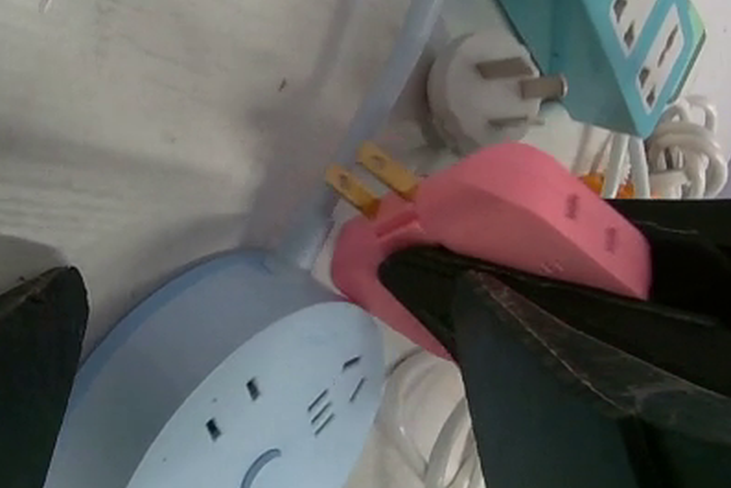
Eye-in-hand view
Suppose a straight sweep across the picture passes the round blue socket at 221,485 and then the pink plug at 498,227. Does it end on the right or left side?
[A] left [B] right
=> B
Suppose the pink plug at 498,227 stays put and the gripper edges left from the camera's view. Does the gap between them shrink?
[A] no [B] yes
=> A
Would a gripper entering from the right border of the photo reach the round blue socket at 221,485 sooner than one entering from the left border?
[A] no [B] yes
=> A
